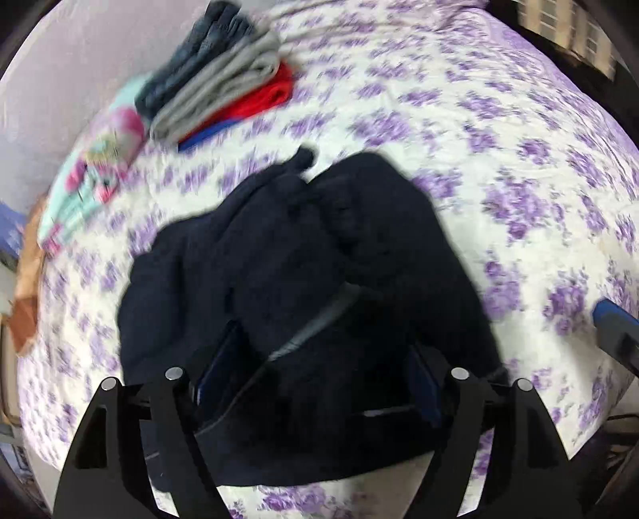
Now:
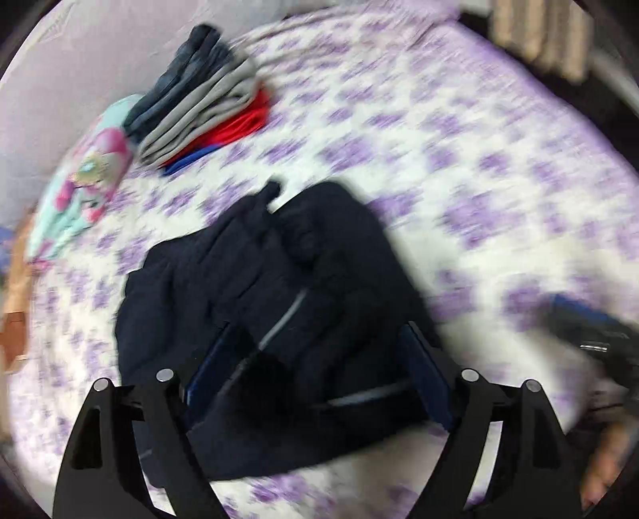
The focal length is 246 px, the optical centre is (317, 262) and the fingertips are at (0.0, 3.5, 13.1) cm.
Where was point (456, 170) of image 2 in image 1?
[495, 155]
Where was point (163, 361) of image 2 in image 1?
[171, 352]
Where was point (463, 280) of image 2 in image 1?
[507, 274]
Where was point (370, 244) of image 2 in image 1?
[413, 226]
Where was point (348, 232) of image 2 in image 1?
[387, 211]
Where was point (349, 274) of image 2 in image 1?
[390, 260]
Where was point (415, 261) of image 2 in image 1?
[460, 248]
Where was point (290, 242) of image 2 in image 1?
[329, 218]
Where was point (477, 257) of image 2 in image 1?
[520, 250]
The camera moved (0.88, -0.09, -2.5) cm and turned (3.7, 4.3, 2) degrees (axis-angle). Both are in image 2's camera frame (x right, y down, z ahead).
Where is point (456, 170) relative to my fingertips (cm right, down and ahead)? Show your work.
Same point in image 1: (495, 155)
Lens distortion: too large to triangulate
Depth by eye: about 23.2 cm
Right of the camera: about 15.7 cm
Down from the camera: about -10.4 cm
From the fingertips = (right, down, depth) - fingertips = (15.7, -10.4, 23.2) - (0.0, 3.5, 13.1) = (15.7, -13.9, 10.1) cm
Between the fingers? no
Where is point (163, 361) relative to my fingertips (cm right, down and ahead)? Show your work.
Same point in image 1: (171, 352)
Lens distortion: too large to triangulate
Depth by eye: about 15.6 cm
Right of the camera: about -12.3 cm
Down from the camera: about 7.9 cm
From the fingertips = (right, down, depth) - fingertips = (-12.3, 7.9, 15.6) - (0.0, 3.5, 13.1) = (-12.3, 4.4, 2.5) cm
Between the fingers? no
